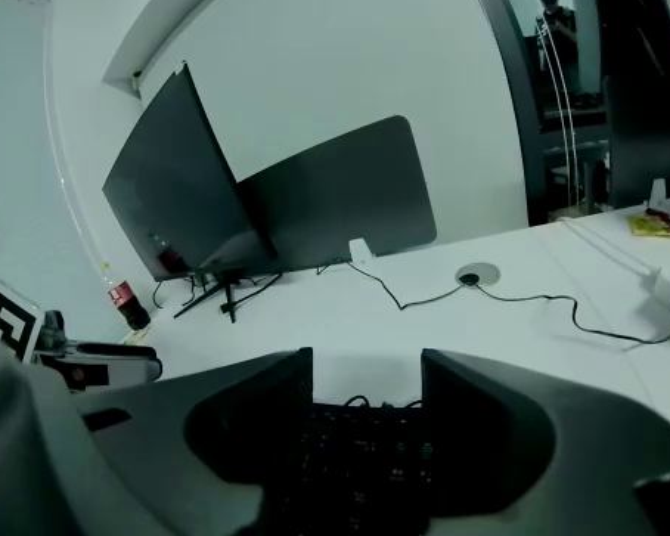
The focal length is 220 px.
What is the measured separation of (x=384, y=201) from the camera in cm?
38.2

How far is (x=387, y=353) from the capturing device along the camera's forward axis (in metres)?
0.252

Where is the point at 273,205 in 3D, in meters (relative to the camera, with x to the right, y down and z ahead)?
(-0.135, -0.133, 0.473)

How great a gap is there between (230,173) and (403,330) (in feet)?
1.143

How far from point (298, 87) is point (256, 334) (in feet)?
2.001

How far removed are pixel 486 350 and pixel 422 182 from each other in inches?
10.83

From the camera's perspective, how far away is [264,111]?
1.835ft

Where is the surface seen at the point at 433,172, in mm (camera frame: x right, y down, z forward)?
(245, -241, 497)

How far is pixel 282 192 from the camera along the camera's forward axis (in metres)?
0.446

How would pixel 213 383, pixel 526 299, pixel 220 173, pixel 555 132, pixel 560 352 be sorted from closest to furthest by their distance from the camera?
pixel 213 383, pixel 560 352, pixel 526 299, pixel 220 173, pixel 555 132

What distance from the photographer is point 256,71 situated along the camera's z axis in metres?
0.503

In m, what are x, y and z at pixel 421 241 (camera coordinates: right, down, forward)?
(0.163, -0.049, 0.401)

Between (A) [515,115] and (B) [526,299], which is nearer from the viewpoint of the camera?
(B) [526,299]

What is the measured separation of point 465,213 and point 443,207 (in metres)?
0.063

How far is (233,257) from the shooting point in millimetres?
441

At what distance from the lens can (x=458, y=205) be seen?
0.517 m

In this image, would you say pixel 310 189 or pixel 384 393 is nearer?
pixel 384 393

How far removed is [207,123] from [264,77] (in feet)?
1.271

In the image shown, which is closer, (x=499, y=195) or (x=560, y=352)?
(x=560, y=352)

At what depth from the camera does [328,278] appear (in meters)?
0.479

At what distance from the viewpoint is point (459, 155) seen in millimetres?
454

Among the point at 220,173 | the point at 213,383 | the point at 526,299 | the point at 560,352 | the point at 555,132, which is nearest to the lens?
the point at 213,383

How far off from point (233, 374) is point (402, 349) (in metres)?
0.219
